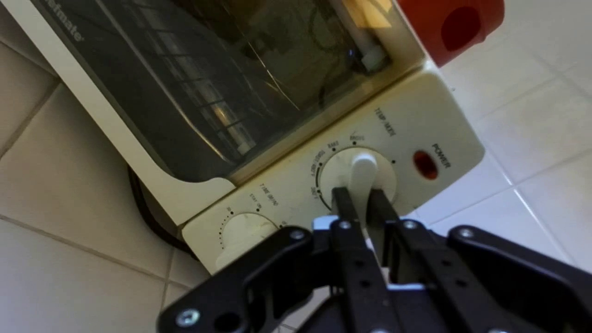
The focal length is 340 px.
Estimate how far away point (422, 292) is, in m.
0.09
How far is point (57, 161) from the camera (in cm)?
20.0
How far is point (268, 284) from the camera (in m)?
0.10
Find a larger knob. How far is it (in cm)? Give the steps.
Position in the image: (358, 170)
Edges: (325, 163), (393, 199)
Span in the image = sqrt((393 - 325)^2 + (199 - 163)^2) = 77 px
Physical span: about 3.8 cm
Distance from the camera = focal length * physical span / span in the image = 340 * 3.8 / 77 = 16.8 cm
